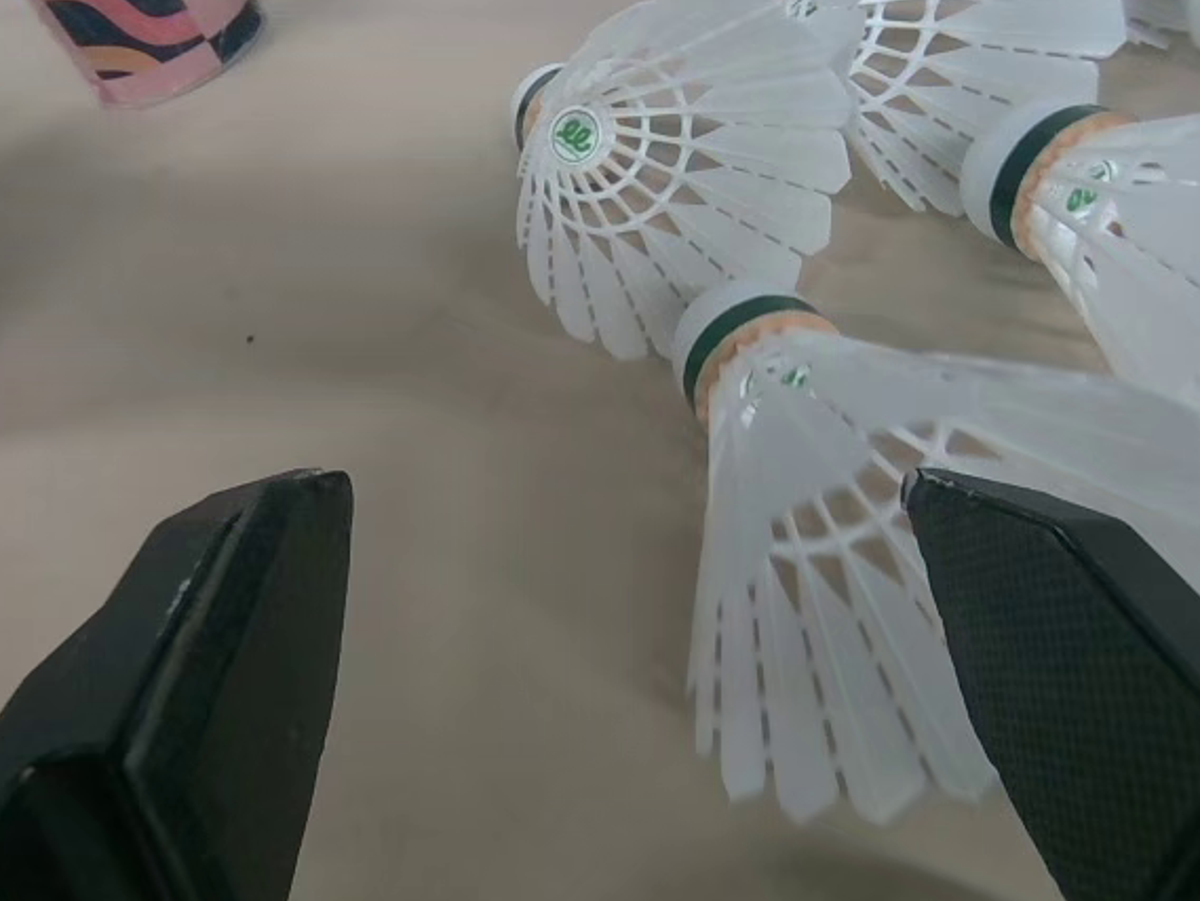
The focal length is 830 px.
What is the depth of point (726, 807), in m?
0.10
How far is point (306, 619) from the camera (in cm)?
8.0
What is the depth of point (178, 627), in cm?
6.1
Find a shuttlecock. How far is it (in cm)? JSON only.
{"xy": [686, 157], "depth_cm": 15.1}
